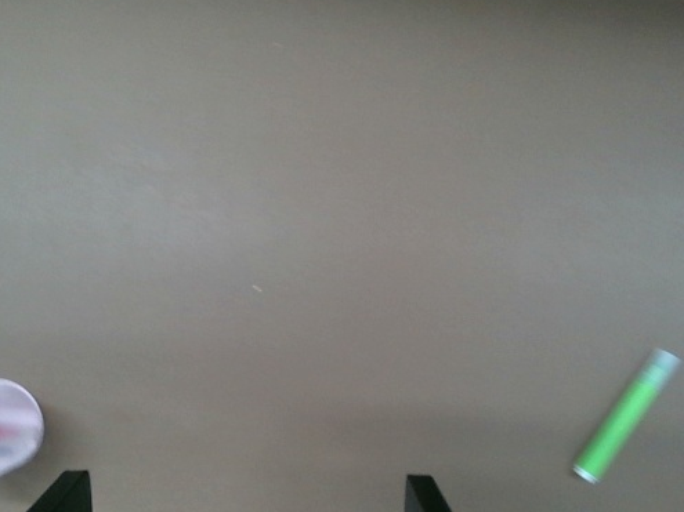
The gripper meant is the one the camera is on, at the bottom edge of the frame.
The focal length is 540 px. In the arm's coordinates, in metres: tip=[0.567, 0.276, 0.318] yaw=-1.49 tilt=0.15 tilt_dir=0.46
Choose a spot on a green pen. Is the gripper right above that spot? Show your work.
Green pen: at (659, 367)
Going straight down, the gripper lands at: (293, 366)
Gap right in the image ≈ 0.320 m
Gap up in the image ≈ -0.003 m
Image right, in the arm's axes = (cos(yaw), sin(yaw)) = (cos(-1.49), sin(-1.49)) = (0.081, -0.997)
Image up, in the arm's axes = (-sin(yaw), cos(yaw)) = (0.997, 0.081)
Move = gap right × image right + gap up × image up = 0.320 × (0.081, -0.997) + (-0.003) × (0.997, 0.081) = (0.023, -0.319) m
Goal = tip + move = (0.567, 0.276) + (0.023, -0.319) = (0.590, -0.043) m
Length of the move = √(0.023² + (-0.319)²) = 0.320 m
Lined up (within 0.02 m)? 0.320 ≥ 0.02, so no
